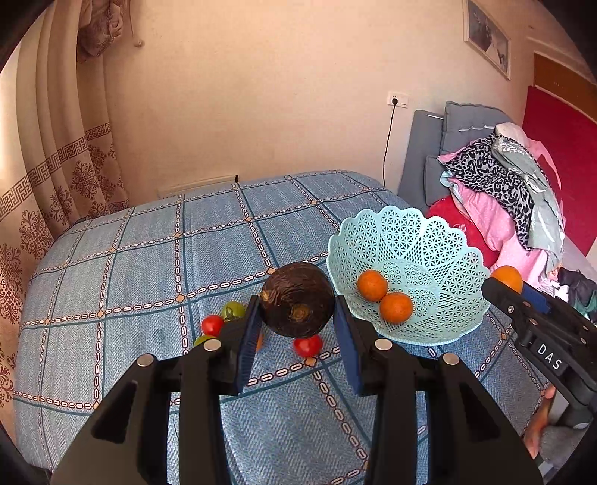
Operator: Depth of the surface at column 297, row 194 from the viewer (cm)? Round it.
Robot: It's 46 cm away.
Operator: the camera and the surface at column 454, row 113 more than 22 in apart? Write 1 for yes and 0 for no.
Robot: 1
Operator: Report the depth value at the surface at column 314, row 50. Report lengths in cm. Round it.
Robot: About 81 cm.
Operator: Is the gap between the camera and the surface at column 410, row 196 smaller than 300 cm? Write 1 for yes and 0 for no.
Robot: 1
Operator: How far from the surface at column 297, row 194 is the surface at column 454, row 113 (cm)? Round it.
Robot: Looks like 134 cm.
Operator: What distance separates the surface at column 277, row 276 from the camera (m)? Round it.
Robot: It's 0.11 m away.
